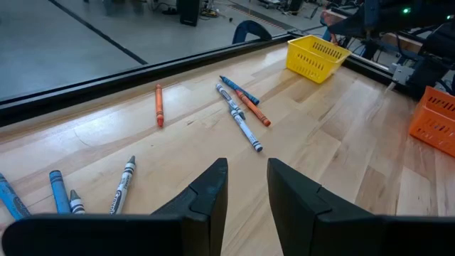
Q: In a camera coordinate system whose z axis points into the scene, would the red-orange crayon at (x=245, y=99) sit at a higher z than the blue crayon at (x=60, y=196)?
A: Yes.
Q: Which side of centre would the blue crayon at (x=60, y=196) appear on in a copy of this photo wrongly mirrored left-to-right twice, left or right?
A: Left.
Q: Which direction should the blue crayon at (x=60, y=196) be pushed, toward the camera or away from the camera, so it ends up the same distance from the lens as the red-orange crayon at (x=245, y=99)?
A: Away from the camera.
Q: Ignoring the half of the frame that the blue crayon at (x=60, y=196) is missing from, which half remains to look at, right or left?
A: Left.
